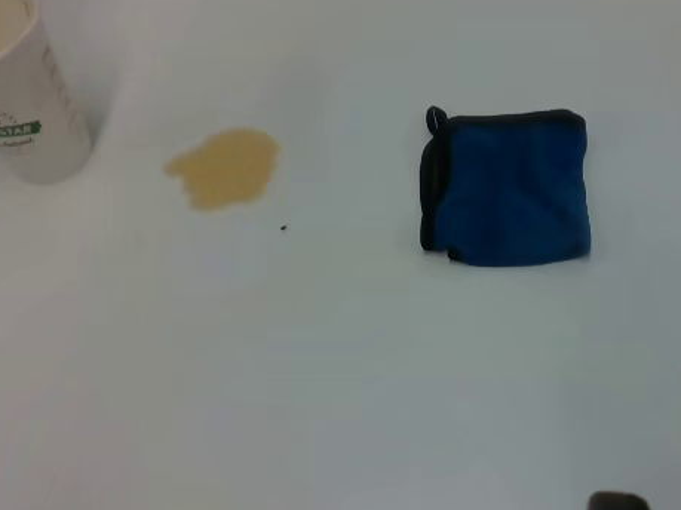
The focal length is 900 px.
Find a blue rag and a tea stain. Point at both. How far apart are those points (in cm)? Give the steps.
Blue rag: pixel (508, 187), depth ~ 59.4 cm
Tea stain: pixel (221, 168), depth ~ 64.0 cm
Offset across the image ~ 20.0 cm
Depth offset = 64.0 - 59.4 = 4.6 cm
Straight-line distance = sqrt(offset across the image**2 + depth offset**2) = sqrt(20.0**2 + 4.6**2) = 20.5 cm
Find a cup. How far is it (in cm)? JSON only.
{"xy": [20, 86], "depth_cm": 55.1}
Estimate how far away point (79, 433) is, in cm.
53.9
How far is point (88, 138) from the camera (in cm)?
65.1
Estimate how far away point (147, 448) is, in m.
0.53
